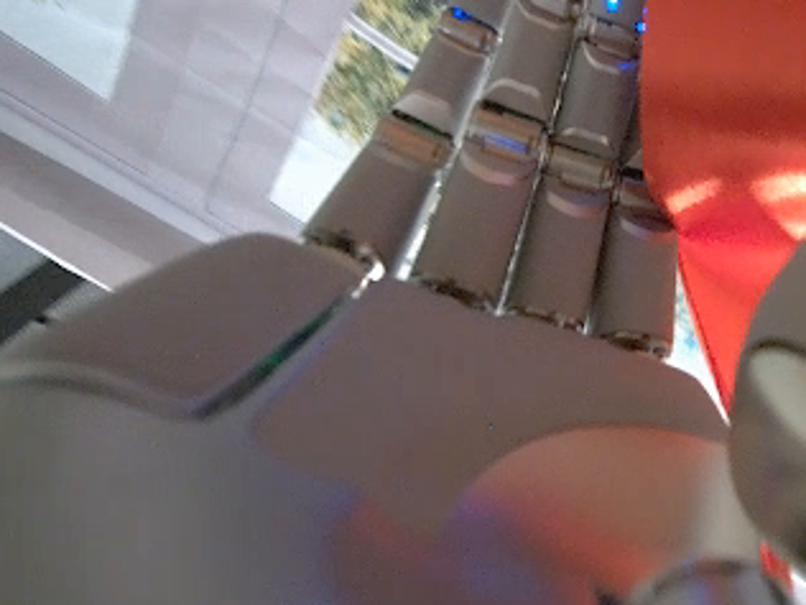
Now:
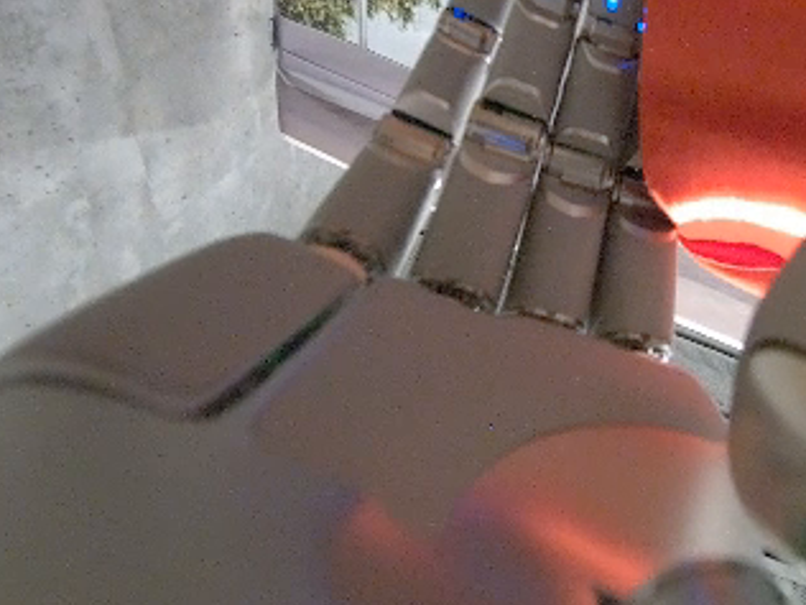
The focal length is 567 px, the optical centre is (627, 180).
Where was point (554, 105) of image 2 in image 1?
moved
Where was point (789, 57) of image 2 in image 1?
moved
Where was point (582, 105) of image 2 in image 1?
moved
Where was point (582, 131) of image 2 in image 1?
moved
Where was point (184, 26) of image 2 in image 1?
out of view
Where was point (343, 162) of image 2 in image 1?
out of view
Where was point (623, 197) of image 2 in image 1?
moved
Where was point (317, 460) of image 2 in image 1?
on the gripper
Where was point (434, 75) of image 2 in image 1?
on the gripper
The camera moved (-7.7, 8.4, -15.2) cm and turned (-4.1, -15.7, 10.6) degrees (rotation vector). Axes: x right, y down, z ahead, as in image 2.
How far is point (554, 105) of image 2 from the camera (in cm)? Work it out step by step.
In image 1: it moved, so can't triangulate
Estimated depth ≈ 11.6 cm
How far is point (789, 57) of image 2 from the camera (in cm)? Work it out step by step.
In image 1: it moved, so can't triangulate
Estimated depth ≈ 9.3 cm
